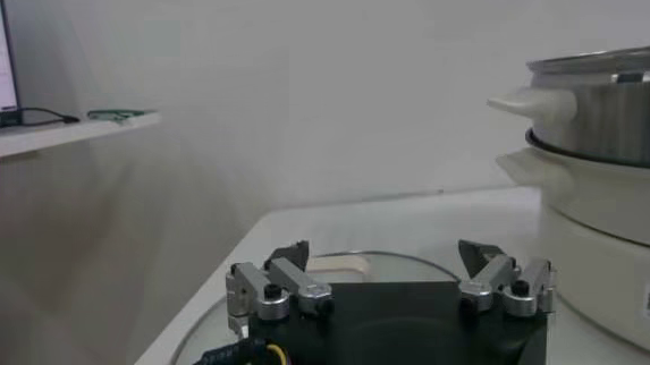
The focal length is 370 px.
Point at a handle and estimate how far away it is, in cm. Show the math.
Position in the image: (532, 170)
Edges: (528, 185), (543, 158)
Size in pixels = sqrt((543 - 528)^2 + (185 - 158)^2) = 31 px
True size: about 2.7 cm
Distance from the camera = focal length * true size / size in pixels = 370 * 2.7 / 31 = 32.2 cm
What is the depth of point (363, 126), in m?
0.660
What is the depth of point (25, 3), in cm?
64.3
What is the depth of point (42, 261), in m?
0.765
